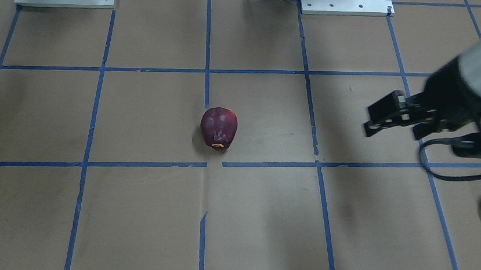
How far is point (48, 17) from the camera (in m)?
1.033
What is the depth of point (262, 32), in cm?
103.5
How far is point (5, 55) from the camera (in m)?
0.964
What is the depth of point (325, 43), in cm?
103.5
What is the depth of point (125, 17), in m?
1.041
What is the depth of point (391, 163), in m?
0.875
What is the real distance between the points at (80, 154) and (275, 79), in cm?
46.9
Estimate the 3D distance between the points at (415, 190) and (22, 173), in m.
0.813
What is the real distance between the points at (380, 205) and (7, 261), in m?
0.724
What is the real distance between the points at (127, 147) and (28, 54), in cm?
36.3
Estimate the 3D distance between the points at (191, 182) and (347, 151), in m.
0.343
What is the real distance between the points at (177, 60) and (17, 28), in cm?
41.3
